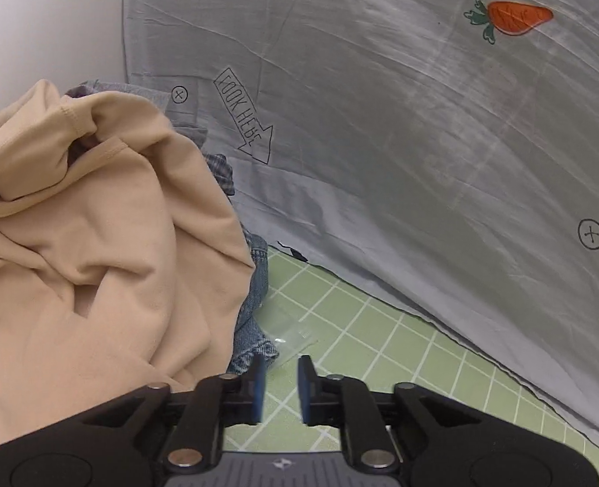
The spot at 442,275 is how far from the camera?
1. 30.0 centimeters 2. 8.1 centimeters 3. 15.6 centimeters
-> 1. 30.0 centimeters
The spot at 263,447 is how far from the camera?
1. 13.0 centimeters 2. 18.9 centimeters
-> 2. 18.9 centimeters
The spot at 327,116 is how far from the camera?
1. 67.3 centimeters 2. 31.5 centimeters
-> 2. 31.5 centimeters
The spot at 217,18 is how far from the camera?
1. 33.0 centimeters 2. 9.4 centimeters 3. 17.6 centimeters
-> 1. 33.0 centimeters
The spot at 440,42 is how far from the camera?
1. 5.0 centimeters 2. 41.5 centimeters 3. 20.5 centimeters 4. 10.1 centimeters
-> 3. 20.5 centimeters
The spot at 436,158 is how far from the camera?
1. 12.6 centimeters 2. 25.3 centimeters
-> 2. 25.3 centimeters
